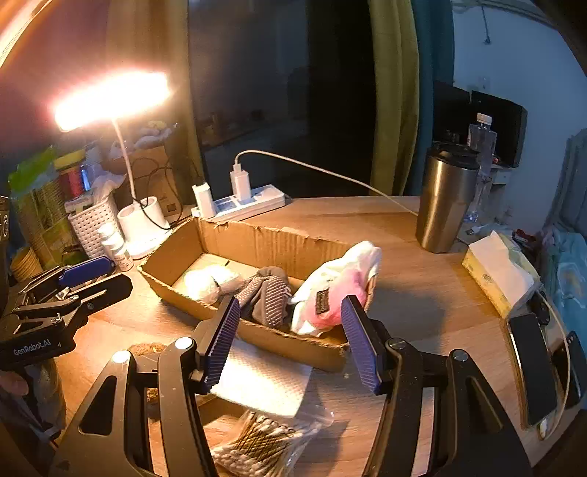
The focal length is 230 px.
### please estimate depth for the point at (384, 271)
0.301 meters.

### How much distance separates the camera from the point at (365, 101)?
0.735 meters.

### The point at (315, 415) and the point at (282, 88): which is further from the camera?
The point at (282, 88).

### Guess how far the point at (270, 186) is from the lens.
0.500 meters.

